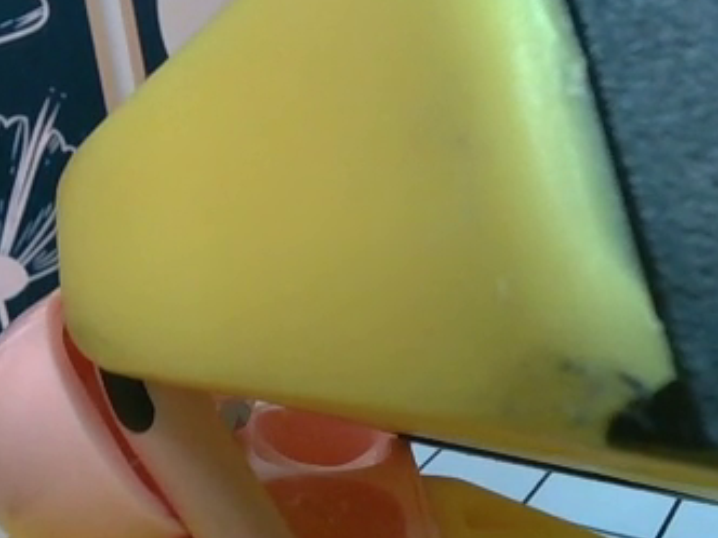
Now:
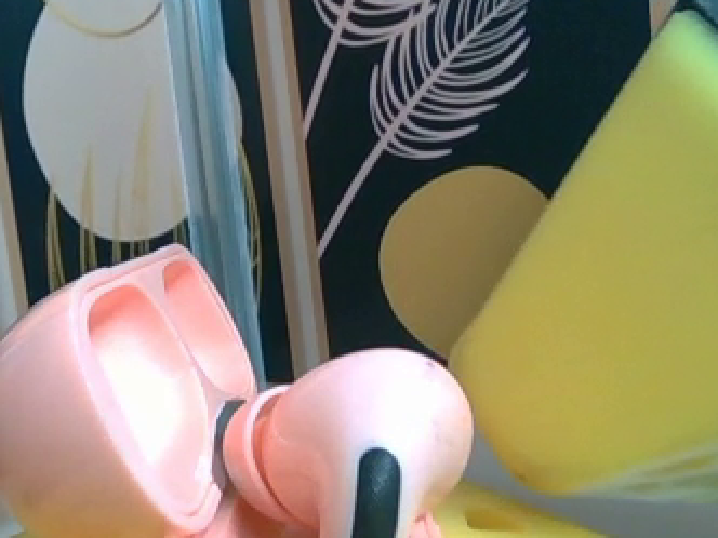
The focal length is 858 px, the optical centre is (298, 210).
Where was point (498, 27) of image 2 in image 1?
out of view
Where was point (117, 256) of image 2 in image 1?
hidden
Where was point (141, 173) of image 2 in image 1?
hidden
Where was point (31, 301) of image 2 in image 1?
hidden
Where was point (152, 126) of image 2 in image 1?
hidden
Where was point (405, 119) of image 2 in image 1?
hidden
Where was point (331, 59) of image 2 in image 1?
out of view
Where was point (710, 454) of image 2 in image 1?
moved
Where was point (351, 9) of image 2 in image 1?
out of view
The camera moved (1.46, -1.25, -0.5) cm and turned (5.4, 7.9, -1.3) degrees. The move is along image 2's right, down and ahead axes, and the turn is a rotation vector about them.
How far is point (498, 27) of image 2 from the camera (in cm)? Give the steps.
Same point in image 1: out of view, so can't triangulate
Depth: about 69.5 cm
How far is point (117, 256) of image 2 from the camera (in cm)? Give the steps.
Same point in image 1: hidden, so can't triangulate
Depth: about 75.4 cm
